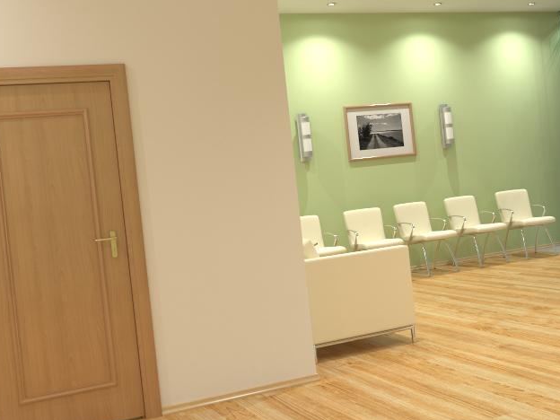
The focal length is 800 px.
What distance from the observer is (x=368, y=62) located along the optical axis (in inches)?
396

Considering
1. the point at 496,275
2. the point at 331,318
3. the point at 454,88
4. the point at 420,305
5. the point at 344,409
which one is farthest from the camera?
the point at 454,88

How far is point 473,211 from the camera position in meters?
10.4

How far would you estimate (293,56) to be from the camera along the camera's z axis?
966cm

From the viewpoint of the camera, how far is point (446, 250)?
10.5 metres

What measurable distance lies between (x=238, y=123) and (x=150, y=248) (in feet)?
3.14

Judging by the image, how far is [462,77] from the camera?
34.8 ft

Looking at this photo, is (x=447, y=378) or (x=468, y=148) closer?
(x=447, y=378)

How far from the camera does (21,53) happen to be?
4.57 meters

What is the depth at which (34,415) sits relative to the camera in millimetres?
4597

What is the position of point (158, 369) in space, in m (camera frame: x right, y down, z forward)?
(-0.73, 0.96, 4.85)

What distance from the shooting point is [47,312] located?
462cm

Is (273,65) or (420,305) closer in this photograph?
(273,65)

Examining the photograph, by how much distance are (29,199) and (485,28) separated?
786cm

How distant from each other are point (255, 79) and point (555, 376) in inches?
102

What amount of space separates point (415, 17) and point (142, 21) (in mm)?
6238

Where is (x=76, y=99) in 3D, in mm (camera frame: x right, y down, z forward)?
(-1183, -648, 4689)

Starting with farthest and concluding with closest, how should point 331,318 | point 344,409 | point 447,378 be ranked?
point 331,318 → point 447,378 → point 344,409

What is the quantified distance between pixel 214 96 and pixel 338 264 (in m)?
1.60

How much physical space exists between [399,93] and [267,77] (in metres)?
5.39

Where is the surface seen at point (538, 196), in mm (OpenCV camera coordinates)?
(3640, -195, 11063)

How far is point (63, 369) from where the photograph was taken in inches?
183

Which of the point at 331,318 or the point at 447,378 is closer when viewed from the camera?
the point at 447,378
